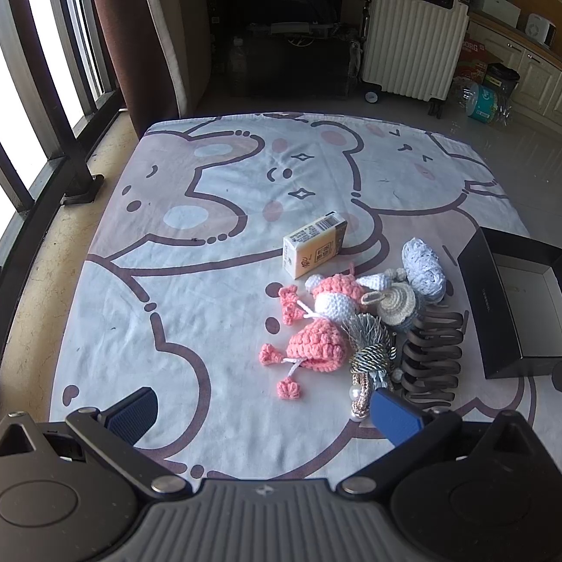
Right or left: which direction should I push the cartoon-print cloth near <177, 309> to widen its gap from the photo's centre line?
Answer: left
To slide the black box near <529, 309> to the horizontal centre of the photo, which way should it move, right or left?
Answer: left
